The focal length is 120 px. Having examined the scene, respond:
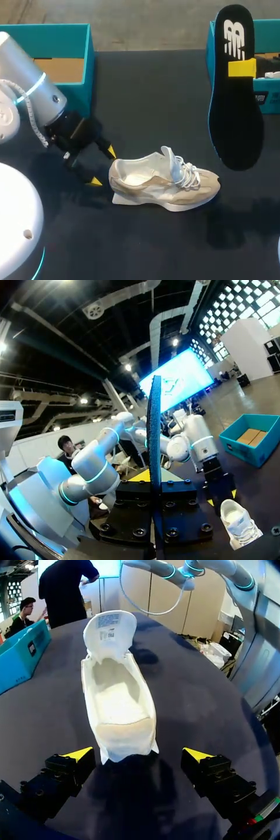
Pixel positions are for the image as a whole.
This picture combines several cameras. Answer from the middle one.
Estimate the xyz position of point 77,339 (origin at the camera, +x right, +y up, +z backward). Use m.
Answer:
(-2.522, 3.033, -3.525)

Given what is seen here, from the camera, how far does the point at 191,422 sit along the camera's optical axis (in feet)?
1.529

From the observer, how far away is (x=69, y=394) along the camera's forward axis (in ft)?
18.393

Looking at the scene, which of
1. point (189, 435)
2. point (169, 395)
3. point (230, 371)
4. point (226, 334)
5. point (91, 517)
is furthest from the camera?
point (230, 371)

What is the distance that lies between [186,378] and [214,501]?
165.6 cm

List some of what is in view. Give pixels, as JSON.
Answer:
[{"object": "insole", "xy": [155, 438]}]

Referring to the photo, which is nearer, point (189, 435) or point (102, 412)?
point (189, 435)

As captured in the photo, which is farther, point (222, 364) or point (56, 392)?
point (222, 364)

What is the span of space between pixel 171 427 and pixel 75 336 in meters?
4.711

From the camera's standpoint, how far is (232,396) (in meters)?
3.814

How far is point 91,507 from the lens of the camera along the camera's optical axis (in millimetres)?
2232

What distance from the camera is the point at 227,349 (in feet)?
13.550

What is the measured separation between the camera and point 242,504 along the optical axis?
0.926 ft

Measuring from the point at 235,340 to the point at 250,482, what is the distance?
5868mm

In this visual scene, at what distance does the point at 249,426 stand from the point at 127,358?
21.257ft

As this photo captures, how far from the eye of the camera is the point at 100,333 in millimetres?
3855

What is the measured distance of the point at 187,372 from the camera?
5.262ft

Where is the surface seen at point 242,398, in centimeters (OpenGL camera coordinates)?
(336.7, 75.4, -297.9)
